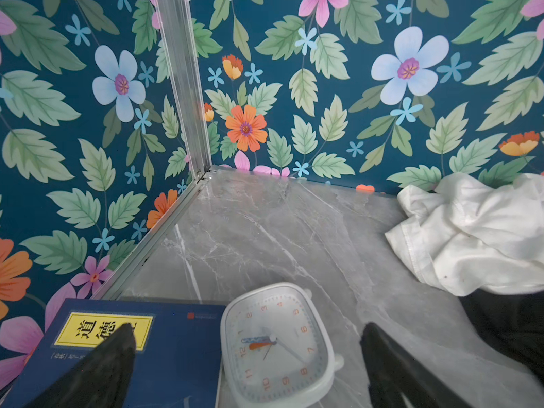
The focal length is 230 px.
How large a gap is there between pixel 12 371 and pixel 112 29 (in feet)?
1.32

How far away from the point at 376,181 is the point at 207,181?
1.063 feet

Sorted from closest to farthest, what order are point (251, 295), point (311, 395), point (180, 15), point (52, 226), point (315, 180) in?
point (311, 395)
point (251, 295)
point (52, 226)
point (180, 15)
point (315, 180)

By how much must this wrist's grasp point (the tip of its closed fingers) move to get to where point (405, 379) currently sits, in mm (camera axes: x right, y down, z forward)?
(49, -3, -22)

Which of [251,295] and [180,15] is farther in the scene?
[180,15]

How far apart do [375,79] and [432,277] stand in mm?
266

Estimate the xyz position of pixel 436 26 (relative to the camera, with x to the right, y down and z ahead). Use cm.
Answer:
(20.5, -21.0, 31.0)

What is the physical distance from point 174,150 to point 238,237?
23.5 centimetres

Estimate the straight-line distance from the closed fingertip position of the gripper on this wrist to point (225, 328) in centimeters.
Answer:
12.9

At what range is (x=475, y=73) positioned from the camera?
0.33 metres

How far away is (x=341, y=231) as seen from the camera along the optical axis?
352 mm

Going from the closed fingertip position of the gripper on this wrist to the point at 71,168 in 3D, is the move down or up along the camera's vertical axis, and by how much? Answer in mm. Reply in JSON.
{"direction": "up", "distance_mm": 94}

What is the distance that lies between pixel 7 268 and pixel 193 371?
0.22 metres

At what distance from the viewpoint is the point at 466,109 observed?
35.1 centimetres

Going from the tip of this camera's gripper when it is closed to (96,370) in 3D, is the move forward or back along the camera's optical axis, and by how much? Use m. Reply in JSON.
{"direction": "back", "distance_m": 0.028}

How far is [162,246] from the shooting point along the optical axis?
12.55 inches

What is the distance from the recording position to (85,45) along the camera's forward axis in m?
0.25

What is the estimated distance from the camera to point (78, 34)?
0.798 feet

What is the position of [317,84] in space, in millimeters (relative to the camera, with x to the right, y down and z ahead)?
(70, -180, 378)

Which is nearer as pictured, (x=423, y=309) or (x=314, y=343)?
(x=314, y=343)

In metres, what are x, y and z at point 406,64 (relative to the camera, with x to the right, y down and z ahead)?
(0.186, -0.182, 0.338)

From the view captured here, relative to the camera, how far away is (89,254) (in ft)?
0.98

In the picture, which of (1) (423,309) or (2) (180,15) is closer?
(1) (423,309)

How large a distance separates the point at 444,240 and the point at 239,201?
289 mm

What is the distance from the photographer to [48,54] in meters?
0.22

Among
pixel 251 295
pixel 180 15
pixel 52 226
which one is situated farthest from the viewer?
pixel 180 15

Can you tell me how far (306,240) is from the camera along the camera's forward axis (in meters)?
0.34
